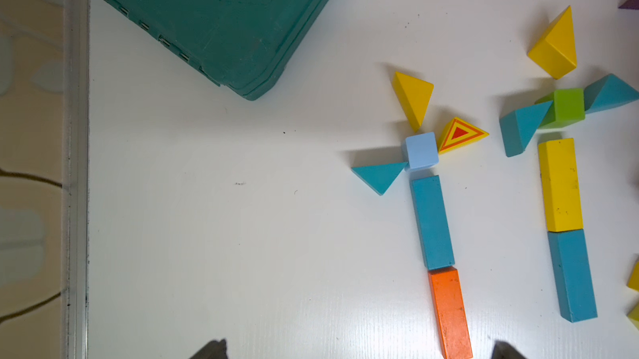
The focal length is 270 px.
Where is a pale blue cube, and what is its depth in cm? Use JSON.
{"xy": [421, 151], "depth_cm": 26.4}
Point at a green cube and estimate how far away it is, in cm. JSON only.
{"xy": [568, 105], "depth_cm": 26.5}
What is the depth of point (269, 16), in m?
0.240
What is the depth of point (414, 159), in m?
0.265
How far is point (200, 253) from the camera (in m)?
0.293
